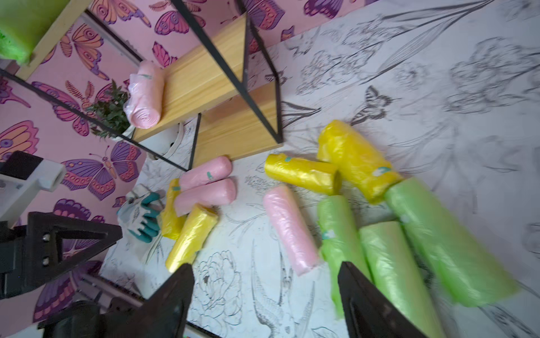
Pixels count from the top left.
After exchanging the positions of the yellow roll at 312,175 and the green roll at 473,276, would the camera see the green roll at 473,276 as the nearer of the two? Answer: No
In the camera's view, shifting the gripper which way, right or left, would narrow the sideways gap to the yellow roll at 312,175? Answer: Right
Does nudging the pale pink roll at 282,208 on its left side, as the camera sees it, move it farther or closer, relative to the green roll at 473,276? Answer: Closer
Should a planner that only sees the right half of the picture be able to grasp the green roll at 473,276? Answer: Yes
